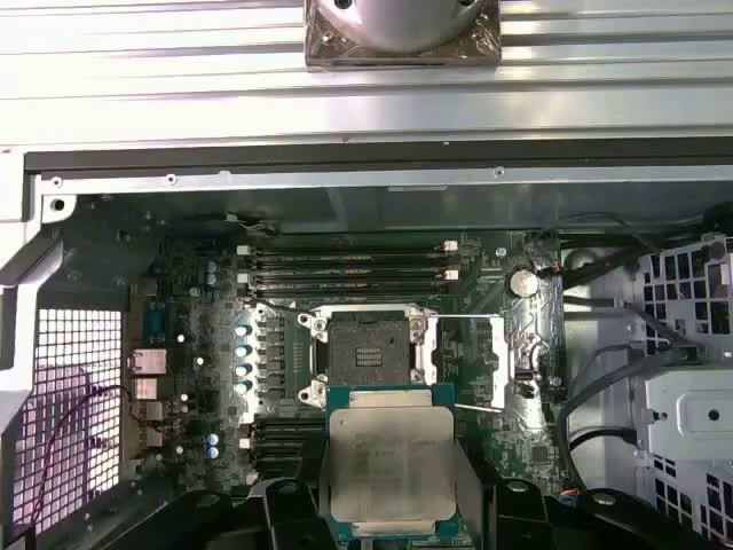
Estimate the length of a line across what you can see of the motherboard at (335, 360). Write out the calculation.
Real span ≈ 30.1 cm
Edge pixels: (129, 362), (560, 359)
Apparent span = √((560 − 129)² + (362 − 359)²) = 431 px
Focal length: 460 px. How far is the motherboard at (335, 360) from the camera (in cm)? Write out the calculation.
Distance = focal length × real span / apparent span = 460 × 30.1 / 431 = 32.1 cm
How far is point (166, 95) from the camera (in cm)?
19.9
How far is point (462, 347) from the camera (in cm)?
33.0
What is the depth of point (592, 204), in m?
0.269
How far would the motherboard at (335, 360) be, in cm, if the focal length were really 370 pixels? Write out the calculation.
Distance = focal length × real span / apparent span = 370 × 30.1 / 431 = 25.8 cm
